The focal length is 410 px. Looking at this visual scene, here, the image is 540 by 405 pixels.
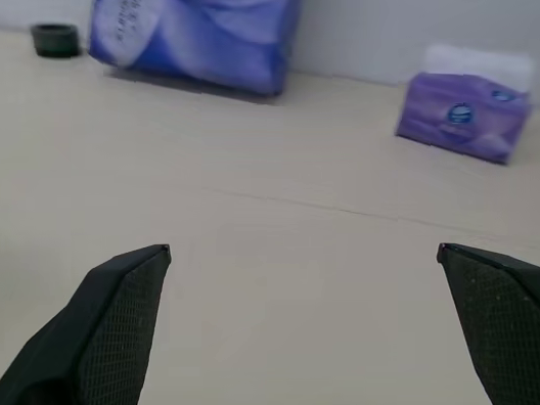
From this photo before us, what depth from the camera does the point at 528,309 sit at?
0.232ft

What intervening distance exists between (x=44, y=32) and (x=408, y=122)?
1.678ft

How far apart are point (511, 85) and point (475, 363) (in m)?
0.447

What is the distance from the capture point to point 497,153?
43.0cm

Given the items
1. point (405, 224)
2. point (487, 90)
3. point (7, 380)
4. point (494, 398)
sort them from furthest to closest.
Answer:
1. point (487, 90)
2. point (405, 224)
3. point (494, 398)
4. point (7, 380)

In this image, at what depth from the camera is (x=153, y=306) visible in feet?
0.302

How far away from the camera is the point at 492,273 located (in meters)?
0.081

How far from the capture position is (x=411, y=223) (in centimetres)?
29.6

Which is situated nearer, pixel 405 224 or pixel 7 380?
pixel 7 380

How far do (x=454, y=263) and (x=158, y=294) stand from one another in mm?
72

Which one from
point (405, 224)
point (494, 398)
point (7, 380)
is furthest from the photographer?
point (405, 224)

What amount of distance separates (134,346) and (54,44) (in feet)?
2.076

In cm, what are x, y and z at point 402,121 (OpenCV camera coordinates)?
(15.0, -9.2, 46.5)

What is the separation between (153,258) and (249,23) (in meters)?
0.449

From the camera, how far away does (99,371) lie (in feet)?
0.204

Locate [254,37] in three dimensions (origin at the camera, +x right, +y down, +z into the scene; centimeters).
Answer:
(-1.9, -19.4, 48.1)

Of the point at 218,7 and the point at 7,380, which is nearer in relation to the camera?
the point at 7,380

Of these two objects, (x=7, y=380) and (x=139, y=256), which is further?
(x=139, y=256)

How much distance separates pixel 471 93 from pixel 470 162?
0.247 feet

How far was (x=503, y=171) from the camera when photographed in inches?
15.99

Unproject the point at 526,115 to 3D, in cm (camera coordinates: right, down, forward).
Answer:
(26.2, -8.9, 42.0)

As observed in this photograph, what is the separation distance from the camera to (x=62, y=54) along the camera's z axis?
1.935ft

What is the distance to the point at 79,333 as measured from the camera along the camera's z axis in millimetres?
62
